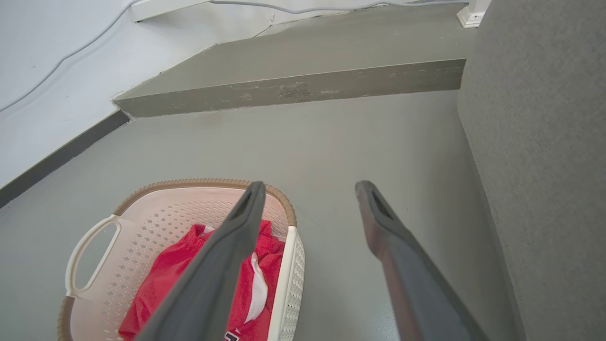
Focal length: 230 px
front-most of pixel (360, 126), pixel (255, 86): Pixel (360, 126)
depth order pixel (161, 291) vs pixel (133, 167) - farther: Pixel (133, 167)
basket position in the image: (156, 213)
